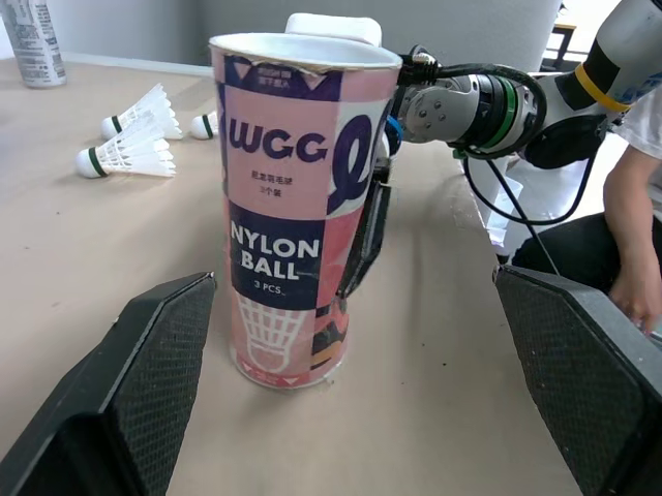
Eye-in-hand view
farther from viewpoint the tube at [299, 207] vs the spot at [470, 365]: spot at [470, 365]
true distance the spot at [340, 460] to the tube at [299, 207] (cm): 10.5
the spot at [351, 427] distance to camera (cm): 17.8
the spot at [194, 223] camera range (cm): 31.0
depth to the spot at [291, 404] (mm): 185
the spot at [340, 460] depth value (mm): 165
